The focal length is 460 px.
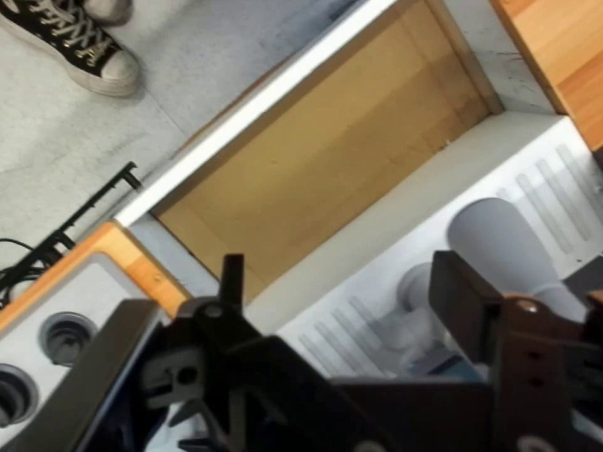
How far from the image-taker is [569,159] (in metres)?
0.38

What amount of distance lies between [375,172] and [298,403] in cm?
39.8

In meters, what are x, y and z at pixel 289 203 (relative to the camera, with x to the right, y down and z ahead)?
(-0.013, -0.022, 0.459)

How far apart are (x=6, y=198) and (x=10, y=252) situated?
0.11 metres

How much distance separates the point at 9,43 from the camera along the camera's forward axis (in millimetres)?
788

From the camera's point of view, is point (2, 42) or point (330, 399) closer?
point (330, 399)

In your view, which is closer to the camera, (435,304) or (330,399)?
(330,399)

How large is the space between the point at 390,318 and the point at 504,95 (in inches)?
8.88

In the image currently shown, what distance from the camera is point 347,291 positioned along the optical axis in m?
0.40

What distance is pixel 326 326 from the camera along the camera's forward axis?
40.1cm

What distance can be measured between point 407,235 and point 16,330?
1.072 ft

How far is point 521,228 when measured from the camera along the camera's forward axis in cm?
34.0

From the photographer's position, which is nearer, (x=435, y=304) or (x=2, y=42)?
(x=435, y=304)

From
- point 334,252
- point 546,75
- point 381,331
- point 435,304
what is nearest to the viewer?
point 435,304

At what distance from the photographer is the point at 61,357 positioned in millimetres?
357

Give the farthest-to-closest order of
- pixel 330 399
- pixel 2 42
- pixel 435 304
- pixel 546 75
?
pixel 2 42
pixel 546 75
pixel 435 304
pixel 330 399

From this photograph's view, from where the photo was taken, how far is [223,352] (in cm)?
10.0

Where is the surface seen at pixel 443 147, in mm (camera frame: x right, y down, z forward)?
(139, -77, 467)

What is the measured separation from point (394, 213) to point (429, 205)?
3.8 cm

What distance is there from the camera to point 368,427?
0.243 feet

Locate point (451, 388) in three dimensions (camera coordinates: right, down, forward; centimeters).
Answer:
(3.0, 3.3, 9.6)

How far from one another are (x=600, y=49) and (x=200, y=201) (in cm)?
34.5

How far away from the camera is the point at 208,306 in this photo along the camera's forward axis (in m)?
0.12
